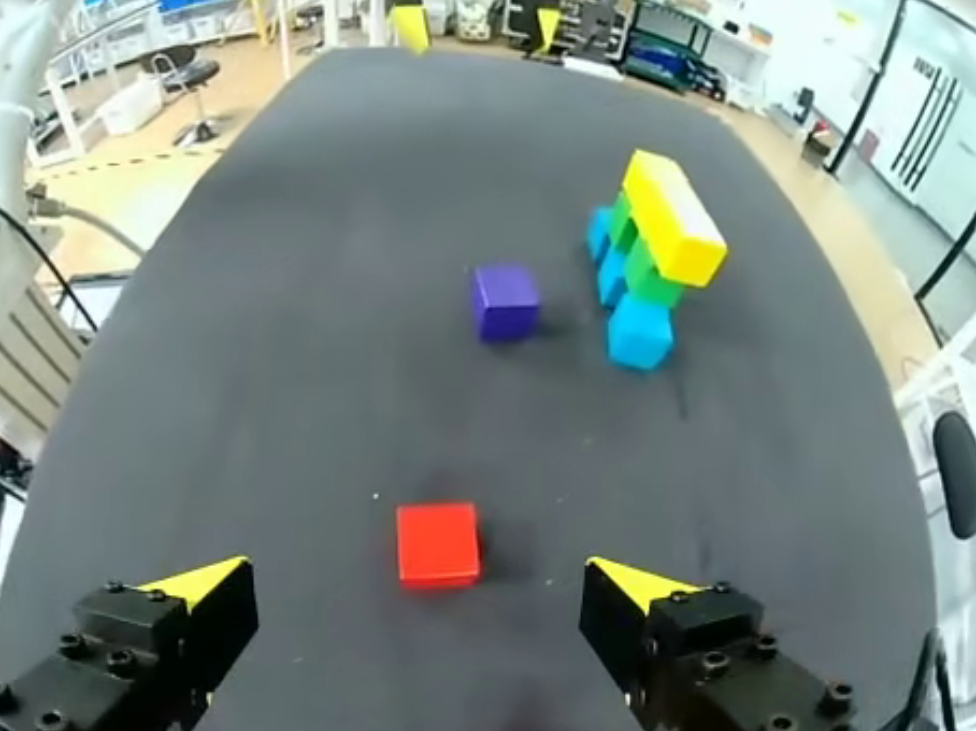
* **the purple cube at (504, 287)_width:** 3 centimeters
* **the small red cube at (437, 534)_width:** 3 centimeters
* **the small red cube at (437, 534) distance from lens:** 17 centimeters
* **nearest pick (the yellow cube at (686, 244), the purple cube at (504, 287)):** The yellow cube
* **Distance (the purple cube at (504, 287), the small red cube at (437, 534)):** 14 centimeters
